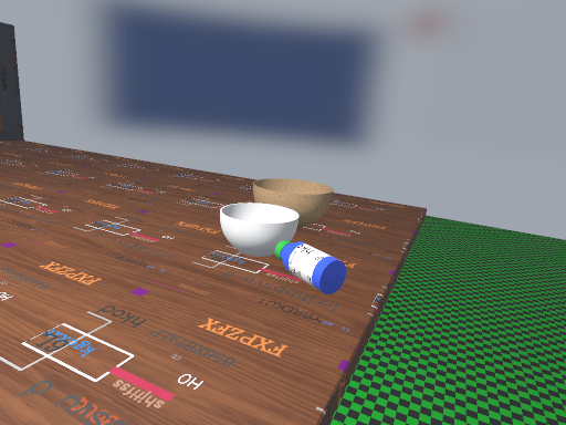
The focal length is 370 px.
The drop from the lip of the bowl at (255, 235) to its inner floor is 6.2 centimeters.
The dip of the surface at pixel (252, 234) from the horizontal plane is 80 deg.
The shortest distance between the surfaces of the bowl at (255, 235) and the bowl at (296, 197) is 3.5 centimeters.
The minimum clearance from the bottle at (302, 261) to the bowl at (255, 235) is 0.8 centimeters.
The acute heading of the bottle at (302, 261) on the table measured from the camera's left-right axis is 54 deg.
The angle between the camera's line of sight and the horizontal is 14 deg.
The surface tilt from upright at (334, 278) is 0 deg.
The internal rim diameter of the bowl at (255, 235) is 12.1 centimeters.
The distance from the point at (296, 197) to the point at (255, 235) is 16.6 centimeters.
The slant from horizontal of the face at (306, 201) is 85 deg.
